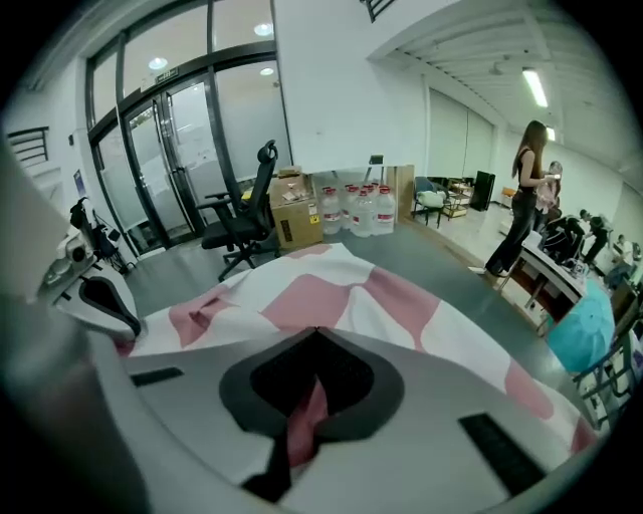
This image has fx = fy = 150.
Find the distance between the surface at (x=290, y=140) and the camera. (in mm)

Its depth is about 1700 mm.

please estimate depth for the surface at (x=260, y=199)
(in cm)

I'd estimate 109.5 cm.

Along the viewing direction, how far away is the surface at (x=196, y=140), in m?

Approximately 1.463 m.

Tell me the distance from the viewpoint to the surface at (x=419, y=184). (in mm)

Somewhere near 2222 mm.

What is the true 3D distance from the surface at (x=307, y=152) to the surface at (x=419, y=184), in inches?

They're about 76.6 in apart.

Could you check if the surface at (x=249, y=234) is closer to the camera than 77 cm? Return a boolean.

false

